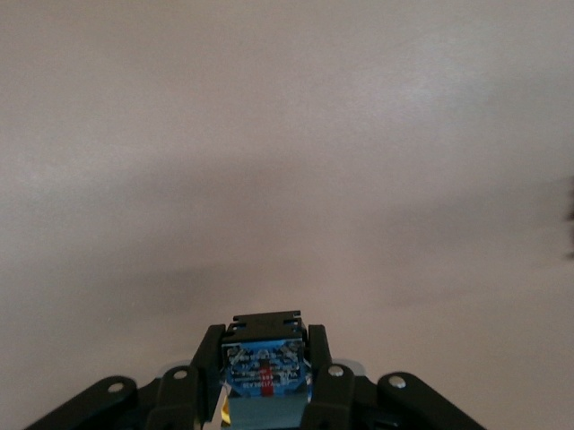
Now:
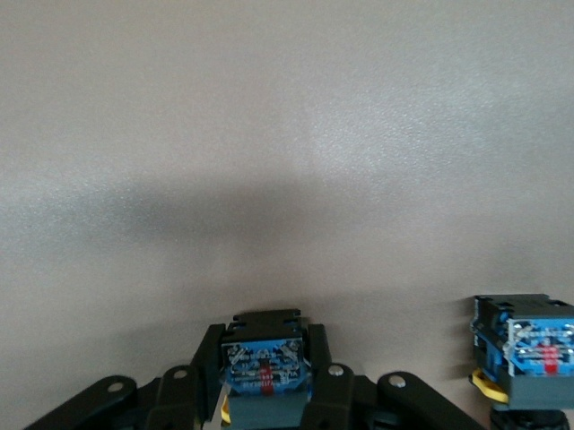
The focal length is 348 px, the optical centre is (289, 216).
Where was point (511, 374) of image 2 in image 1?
out of view
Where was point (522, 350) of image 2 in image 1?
out of view
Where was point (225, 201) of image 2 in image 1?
[458, 122]
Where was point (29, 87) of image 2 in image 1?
[349, 57]
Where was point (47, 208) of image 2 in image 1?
[353, 129]
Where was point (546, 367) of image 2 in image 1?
out of view
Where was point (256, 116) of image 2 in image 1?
[479, 72]
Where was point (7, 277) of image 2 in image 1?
[326, 171]
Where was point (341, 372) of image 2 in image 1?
on the gripper
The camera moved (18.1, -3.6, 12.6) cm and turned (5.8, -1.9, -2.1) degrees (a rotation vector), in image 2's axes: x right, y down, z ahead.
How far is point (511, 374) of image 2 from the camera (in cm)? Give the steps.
Same point in image 1: out of view, so can't triangulate
Depth by eye ≈ 13.6 cm
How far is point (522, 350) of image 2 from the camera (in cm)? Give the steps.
Same point in image 1: out of view, so can't triangulate
Depth by eye ≈ 13.5 cm
